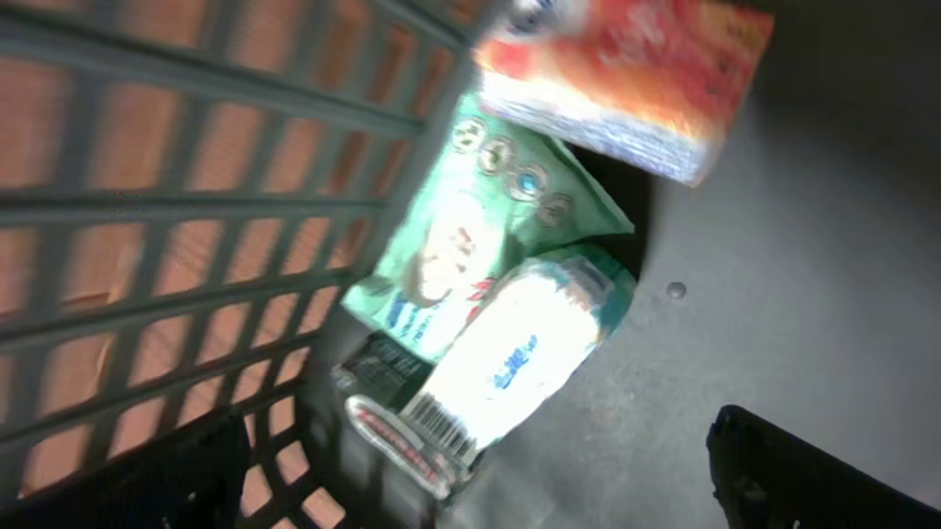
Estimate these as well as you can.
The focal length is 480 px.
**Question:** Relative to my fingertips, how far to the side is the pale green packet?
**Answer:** right 1.3 cm

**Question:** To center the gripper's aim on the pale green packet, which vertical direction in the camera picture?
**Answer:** up

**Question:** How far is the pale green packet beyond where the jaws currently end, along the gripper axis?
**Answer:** 8.0 cm

